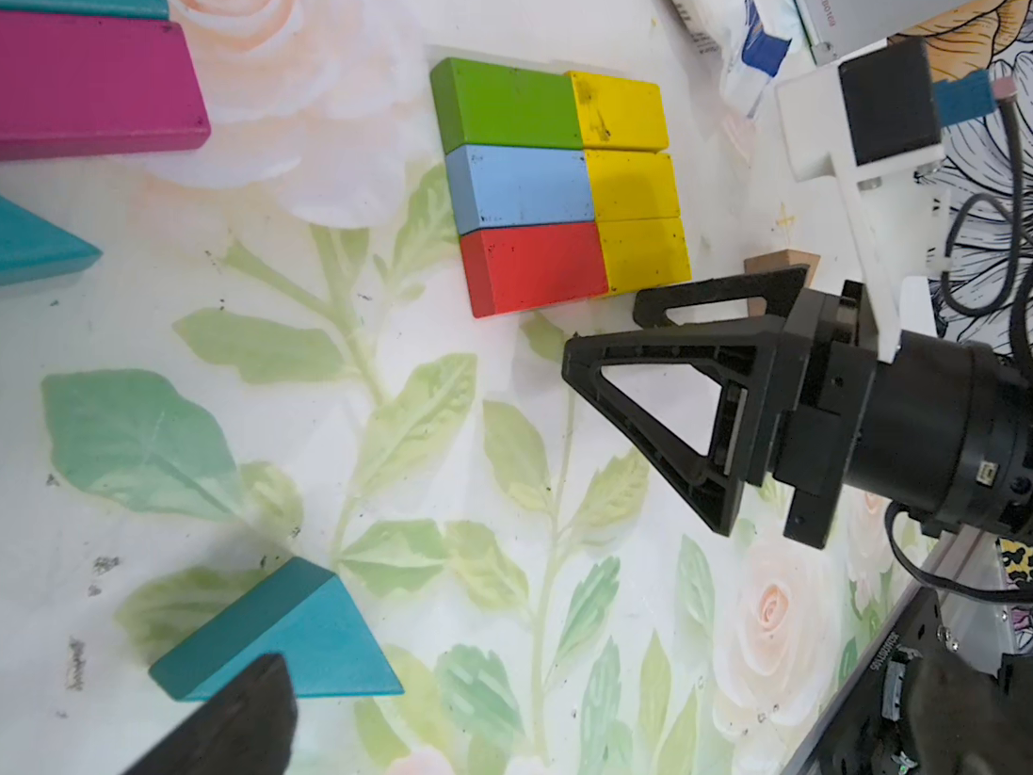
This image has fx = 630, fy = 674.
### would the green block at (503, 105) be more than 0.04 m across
no

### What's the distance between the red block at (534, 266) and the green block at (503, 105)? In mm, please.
roughly 59 mm

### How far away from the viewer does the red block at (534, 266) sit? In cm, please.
25 cm from the camera.

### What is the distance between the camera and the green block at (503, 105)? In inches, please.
It's 10 in away.

